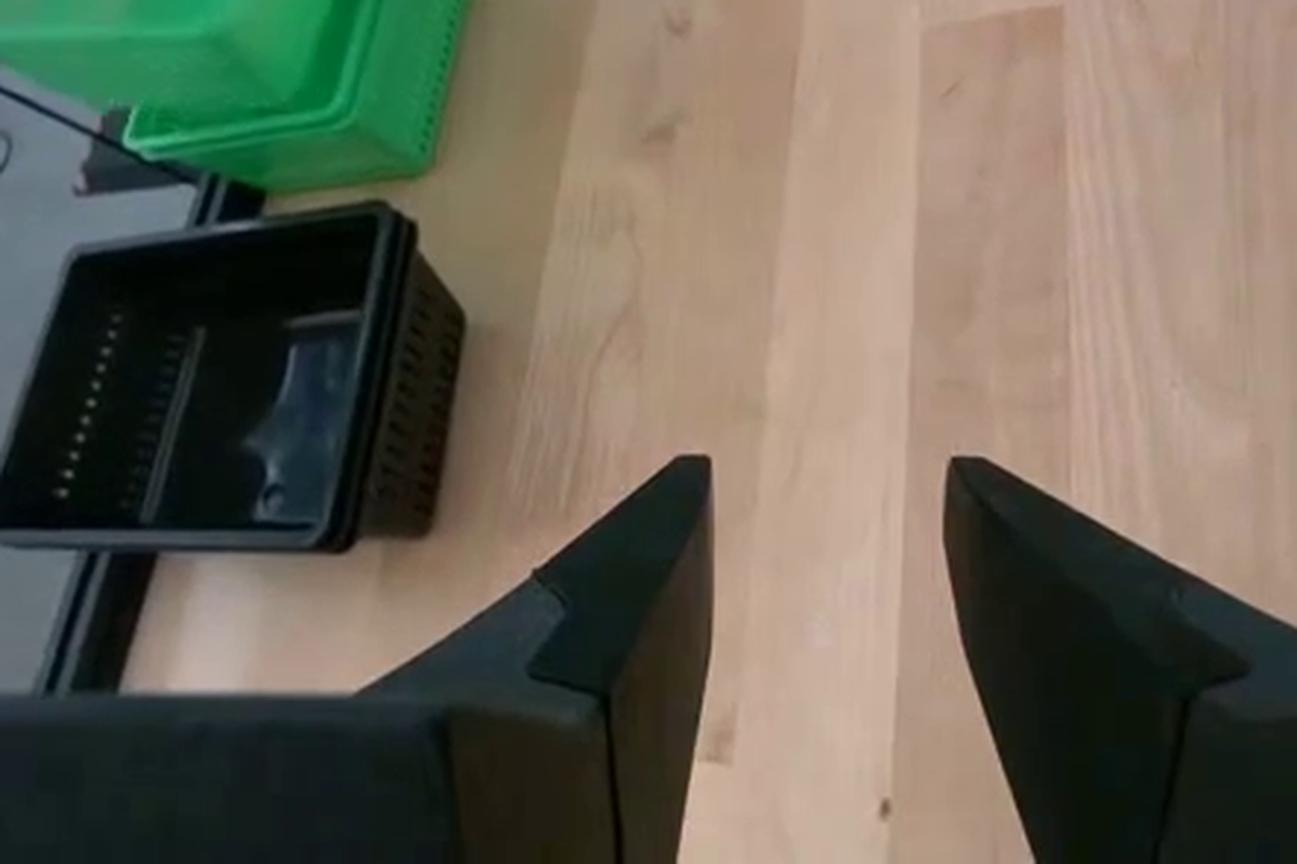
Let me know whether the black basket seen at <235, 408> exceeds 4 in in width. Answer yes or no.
yes
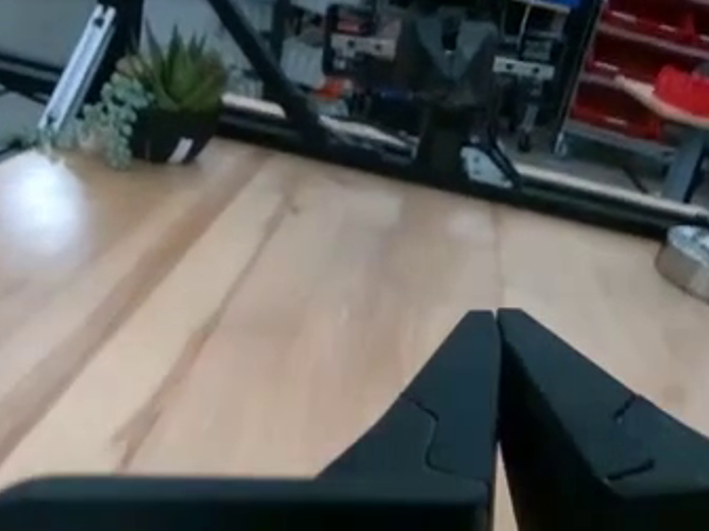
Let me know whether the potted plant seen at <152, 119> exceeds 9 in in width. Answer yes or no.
no
